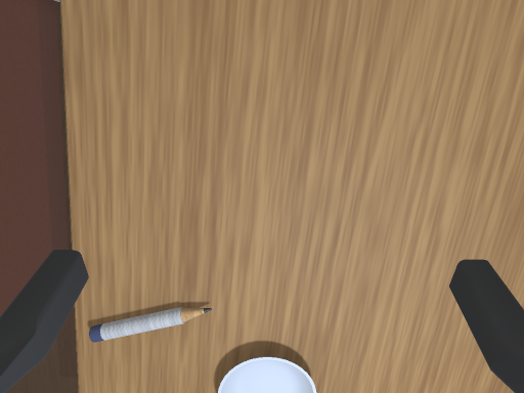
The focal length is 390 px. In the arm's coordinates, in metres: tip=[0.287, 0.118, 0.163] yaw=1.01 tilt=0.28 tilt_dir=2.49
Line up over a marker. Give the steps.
Marker: pixel (143, 323)
Where the gripper would land: (263, 137)
Error right in the image ≈ -0.111 m
Error up in the image ≈ -0.177 m
Image right, in the arm's axes = (cos(yaw), sin(yaw)) = (cos(1.01), sin(1.01)) = (0.532, 0.847)
Image up, in the arm's axes = (-sin(yaw), cos(yaw)) = (-0.847, 0.532)
Move = error right × image right + error up × image up = -0.111 × (0.532, 0.847) + (-0.177) × (-0.847, 0.532) = (0.091, -0.188) m
New position = tip + move = (0.287, 0.118) + (0.091, -0.188) = (0.378, -0.070) m
Distance to move = √(0.091² + (-0.188)²) = 0.209 m
Lined up before moving (within 0.02 m)? 0.209 ≥ 0.02, so no
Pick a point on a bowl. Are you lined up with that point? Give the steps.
Bowl: pixel (267, 378)
Where the gripper would land: (263, 137)
Error right in the image ≈ 0.008 m
Error up in the image ≈ -0.250 m
Image right, in the arm's axes = (cos(yaw), sin(yaw)) = (cos(1.01), sin(1.01)) = (0.532, 0.847)
Image up, in the arm's axes = (-sin(yaw), cos(yaw)) = (-0.847, 0.532)
Move = error right × image right + error up × image up = 0.008 × (0.532, 0.847) + (-0.250) × (-0.847, 0.532) = (0.216, -0.126) m
New position = tip + move = (0.287, 0.118) + (0.216, -0.126) = (0.503, -0.008) m
Distance to move = √(0.216² + (-0.126)²) = 0.250 m
Lined up (within 0.02 m)? 0.250 ≥ 0.02, so no
